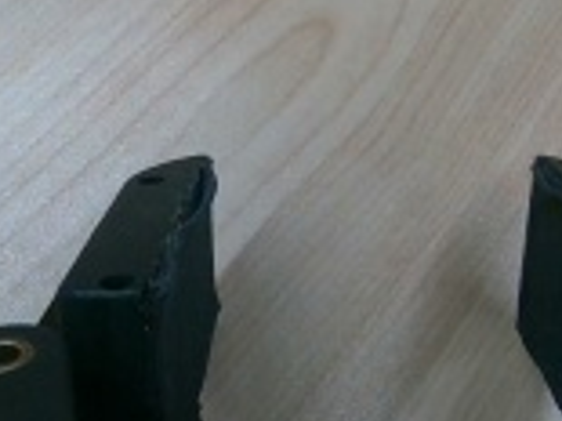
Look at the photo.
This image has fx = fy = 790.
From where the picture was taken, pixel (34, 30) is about 127 mm away.
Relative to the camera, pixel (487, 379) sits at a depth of 105 mm.
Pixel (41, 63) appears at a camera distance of 124 mm.
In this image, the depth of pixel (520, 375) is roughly 106 mm.
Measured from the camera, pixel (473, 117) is 122 mm away.
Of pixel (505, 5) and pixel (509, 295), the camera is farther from pixel (505, 5).
